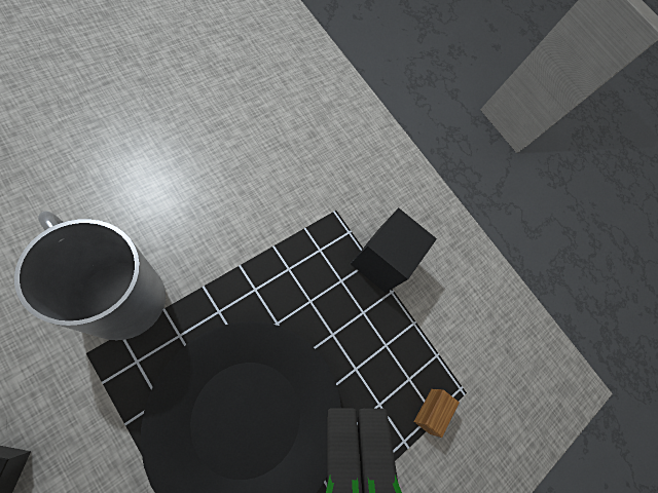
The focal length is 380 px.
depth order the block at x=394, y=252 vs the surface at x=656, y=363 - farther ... surface at x=656, y=363
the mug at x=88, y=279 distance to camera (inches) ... 14
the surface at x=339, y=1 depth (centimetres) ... 172
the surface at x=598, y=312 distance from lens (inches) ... 58
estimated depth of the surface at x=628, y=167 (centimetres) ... 179
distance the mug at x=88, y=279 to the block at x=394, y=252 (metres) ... 0.30
